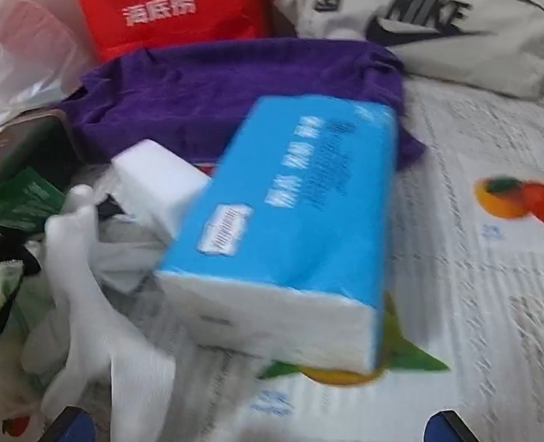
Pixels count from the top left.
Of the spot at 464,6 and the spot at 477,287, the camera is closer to the spot at 477,287.
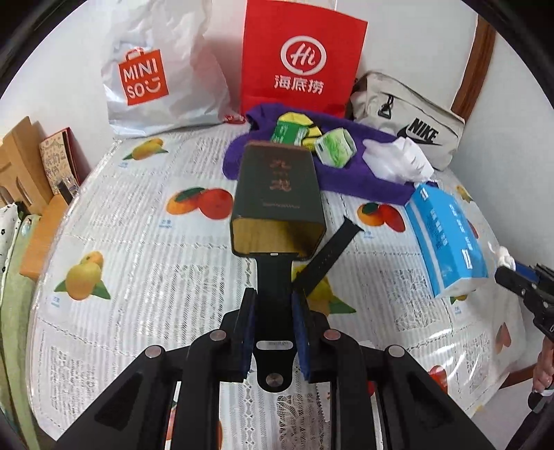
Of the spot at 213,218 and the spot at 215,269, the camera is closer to the spot at 215,269.
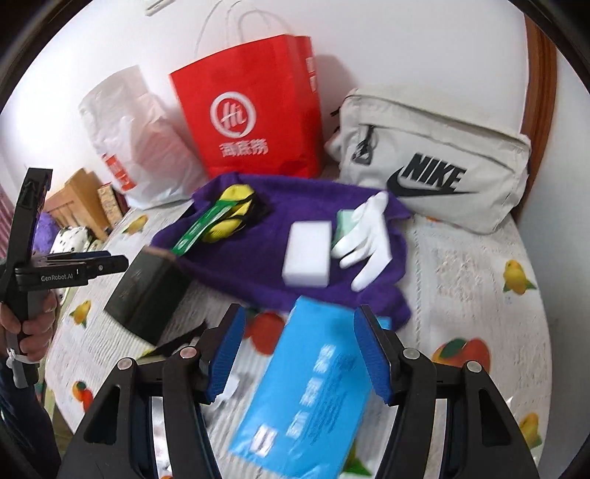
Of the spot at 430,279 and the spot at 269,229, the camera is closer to the spot at 430,279.
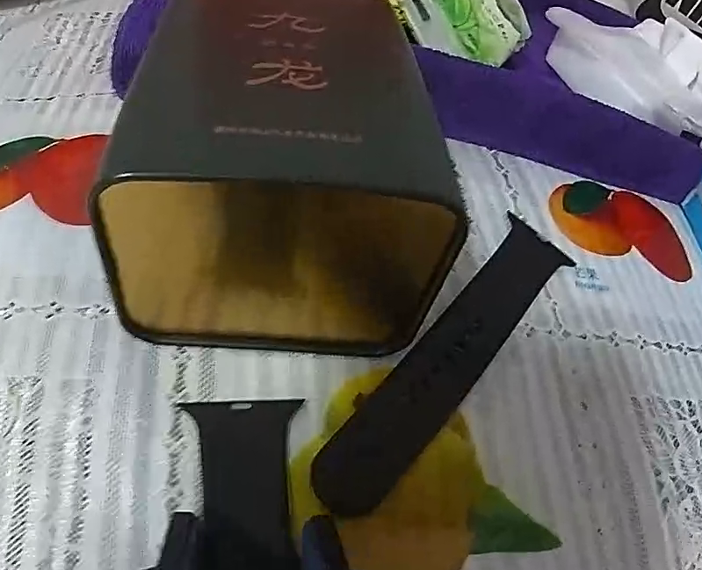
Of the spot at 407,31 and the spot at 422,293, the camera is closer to the spot at 422,293.
